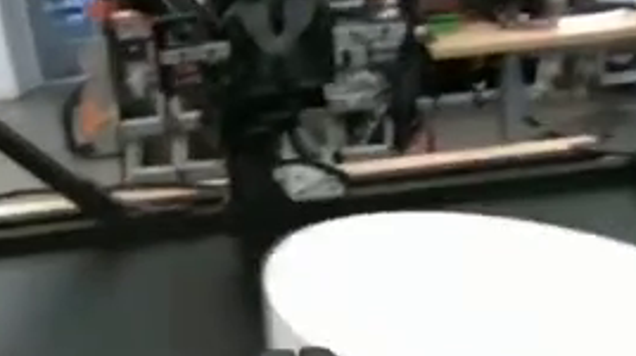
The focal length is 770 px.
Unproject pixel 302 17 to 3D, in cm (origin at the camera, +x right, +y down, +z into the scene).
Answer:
(-1.2, -10.4, 51.7)

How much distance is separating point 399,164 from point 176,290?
0.341m

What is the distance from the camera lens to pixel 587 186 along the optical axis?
761 mm

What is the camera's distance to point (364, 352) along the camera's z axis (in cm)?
18.7

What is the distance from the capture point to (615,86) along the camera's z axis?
3.429m

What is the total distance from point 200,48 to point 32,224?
0.971 feet

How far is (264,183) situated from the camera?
712 millimetres

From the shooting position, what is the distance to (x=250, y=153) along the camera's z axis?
706mm

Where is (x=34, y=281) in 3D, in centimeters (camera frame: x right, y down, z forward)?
(-24.3, 8.8, 62.7)

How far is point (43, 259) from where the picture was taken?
2.203ft

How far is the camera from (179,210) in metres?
0.714

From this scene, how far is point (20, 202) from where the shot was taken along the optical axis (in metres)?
0.822

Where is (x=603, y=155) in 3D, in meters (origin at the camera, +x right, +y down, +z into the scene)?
(0.282, -0.020, 0.815)

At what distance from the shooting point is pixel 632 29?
7.921ft
